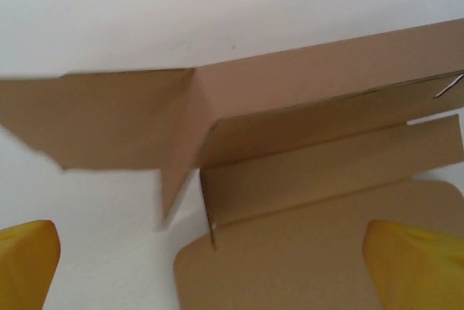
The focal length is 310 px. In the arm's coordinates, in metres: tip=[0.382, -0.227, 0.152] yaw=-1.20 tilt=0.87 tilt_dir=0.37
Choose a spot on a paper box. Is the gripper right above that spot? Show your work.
Paper box: at (300, 168)
Spot straight below the gripper: (216, 247)
Error right in the image ≈ 0.061 m
Error up in the image ≈ 0.054 m
Image right, in the arm's axes = (cos(yaw), sin(yaw)) = (cos(-1.20), sin(-1.20)) = (0.362, -0.932)
Image up, in the arm's axes = (-sin(yaw), cos(yaw)) = (0.932, 0.362)
Move = error right · image right + error up · image up = 0.061 · (0.362, -0.932) + 0.054 · (0.932, 0.362) = (0.072, -0.037) m
New position = tip + move = (0.382, -0.227) + (0.072, -0.037) = (0.454, -0.264) m
Distance to move = √(0.072² + (-0.037)²) = 0.081 m
Lined up (within 0.02 m)? 0.081 ≥ 0.02, so no
